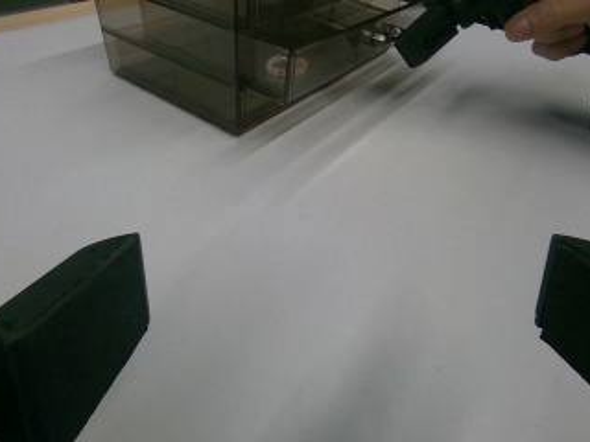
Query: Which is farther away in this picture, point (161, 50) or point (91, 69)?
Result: point (91, 69)
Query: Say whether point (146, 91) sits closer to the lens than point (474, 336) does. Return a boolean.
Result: false
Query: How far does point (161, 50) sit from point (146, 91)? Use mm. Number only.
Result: 43
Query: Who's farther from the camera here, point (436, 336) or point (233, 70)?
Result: point (233, 70)
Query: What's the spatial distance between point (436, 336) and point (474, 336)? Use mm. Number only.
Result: 19
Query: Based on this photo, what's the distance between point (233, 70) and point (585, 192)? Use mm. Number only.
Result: 251
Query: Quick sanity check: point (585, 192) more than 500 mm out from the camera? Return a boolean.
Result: false
